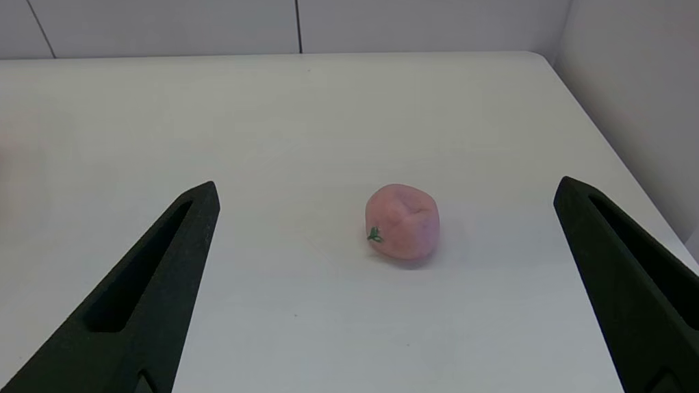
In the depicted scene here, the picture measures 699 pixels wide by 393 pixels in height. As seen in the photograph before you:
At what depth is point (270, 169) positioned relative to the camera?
0.46 m

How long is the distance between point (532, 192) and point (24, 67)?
73.5 centimetres

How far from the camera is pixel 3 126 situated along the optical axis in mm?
507

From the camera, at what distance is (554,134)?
0.54 meters

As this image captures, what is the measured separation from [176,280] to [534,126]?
1.749 ft

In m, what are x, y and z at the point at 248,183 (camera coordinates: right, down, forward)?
(-0.102, -0.013, 0.445)

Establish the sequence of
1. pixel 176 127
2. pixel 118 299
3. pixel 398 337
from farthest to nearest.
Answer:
pixel 176 127, pixel 398 337, pixel 118 299

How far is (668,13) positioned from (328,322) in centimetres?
46.5

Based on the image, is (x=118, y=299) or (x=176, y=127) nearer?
(x=118, y=299)

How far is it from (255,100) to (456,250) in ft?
1.06

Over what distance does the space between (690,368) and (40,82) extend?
75.0 cm

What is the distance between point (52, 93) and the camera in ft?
1.88

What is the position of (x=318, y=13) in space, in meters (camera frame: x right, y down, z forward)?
(-0.043, -0.256, 0.624)

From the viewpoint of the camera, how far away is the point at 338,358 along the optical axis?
0.31 meters

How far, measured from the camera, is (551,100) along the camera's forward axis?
59.9cm

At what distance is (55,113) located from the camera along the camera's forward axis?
53.2 centimetres

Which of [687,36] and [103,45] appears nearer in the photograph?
[687,36]

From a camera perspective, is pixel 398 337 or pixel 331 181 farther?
pixel 331 181

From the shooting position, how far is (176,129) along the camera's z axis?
0.51 meters

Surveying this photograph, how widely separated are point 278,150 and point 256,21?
0.25 metres

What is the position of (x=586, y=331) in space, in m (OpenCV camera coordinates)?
(0.180, 0.102, 0.336)

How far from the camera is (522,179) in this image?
46.9cm

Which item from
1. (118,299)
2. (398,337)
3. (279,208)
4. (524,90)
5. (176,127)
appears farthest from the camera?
(524,90)
